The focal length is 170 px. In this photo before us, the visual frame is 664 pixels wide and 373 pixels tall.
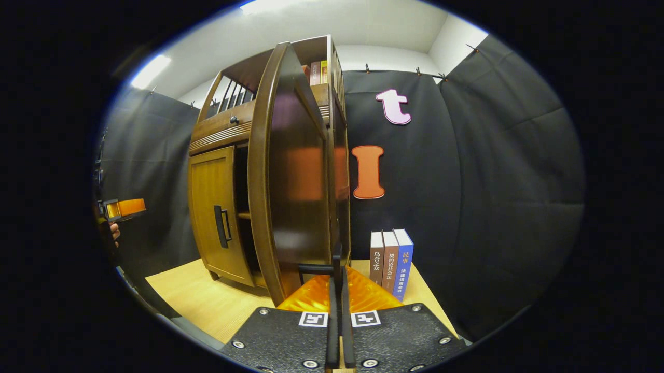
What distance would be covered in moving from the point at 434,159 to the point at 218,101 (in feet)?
6.076

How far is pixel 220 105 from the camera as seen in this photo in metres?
0.590

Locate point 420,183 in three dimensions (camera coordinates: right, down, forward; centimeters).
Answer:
(46.8, -4.5, 80.4)

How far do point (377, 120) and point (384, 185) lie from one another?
42.5cm

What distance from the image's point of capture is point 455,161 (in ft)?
2.452

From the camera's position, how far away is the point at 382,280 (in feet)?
1.404

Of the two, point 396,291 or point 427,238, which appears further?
point 427,238

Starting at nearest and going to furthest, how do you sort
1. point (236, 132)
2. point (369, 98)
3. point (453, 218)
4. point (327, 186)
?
point (327, 186) → point (236, 132) → point (453, 218) → point (369, 98)

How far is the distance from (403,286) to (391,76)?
4.265 feet

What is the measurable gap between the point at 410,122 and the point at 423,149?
0.202 metres

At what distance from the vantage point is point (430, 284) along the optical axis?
75.3 cm

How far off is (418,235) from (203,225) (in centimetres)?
102.4

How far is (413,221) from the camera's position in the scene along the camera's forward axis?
81.1 centimetres

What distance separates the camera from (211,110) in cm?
106.2

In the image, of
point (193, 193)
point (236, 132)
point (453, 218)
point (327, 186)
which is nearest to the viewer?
point (327, 186)

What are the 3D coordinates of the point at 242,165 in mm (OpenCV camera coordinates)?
(-292, -94, 474)

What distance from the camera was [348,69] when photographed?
89.8cm

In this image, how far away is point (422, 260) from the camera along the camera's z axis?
78.4cm

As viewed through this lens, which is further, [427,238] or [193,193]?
[427,238]

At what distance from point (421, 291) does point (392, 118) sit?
38.58 inches

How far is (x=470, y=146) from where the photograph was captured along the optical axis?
2.123ft

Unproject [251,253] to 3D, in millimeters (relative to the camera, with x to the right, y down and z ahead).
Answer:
(-275, 238, 474)

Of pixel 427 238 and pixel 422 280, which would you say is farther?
pixel 427 238
